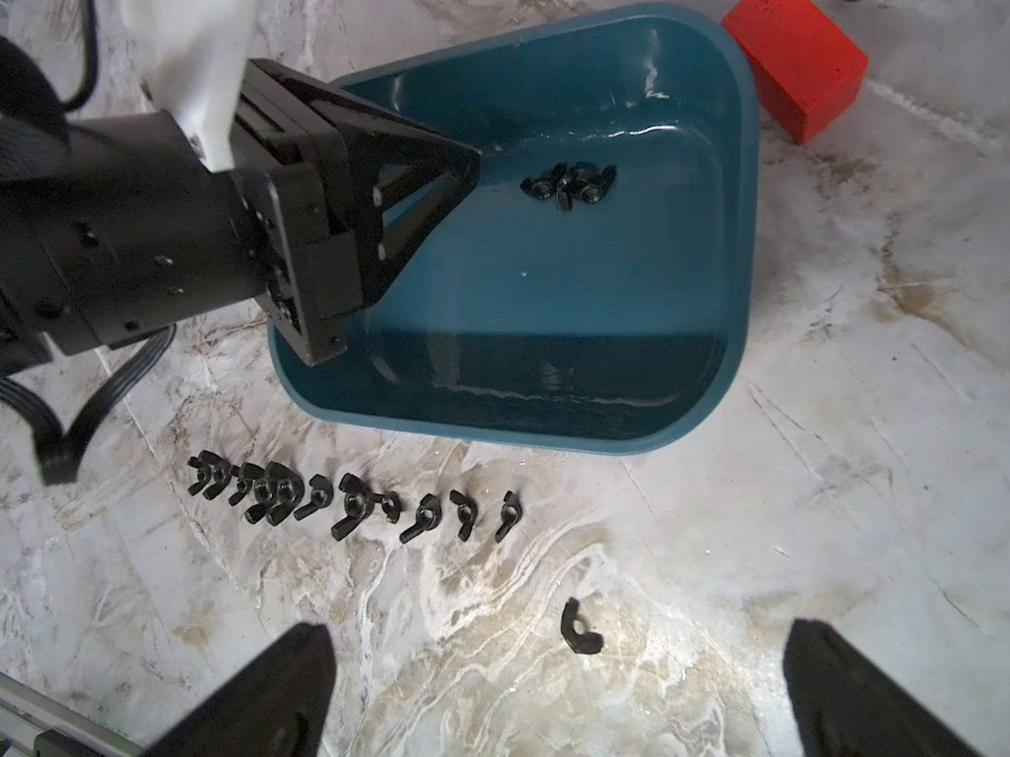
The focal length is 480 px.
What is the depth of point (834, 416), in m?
0.21
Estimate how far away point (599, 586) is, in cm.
25.3
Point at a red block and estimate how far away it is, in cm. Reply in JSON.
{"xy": [808, 60], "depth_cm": 19.7}
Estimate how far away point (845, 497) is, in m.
0.21
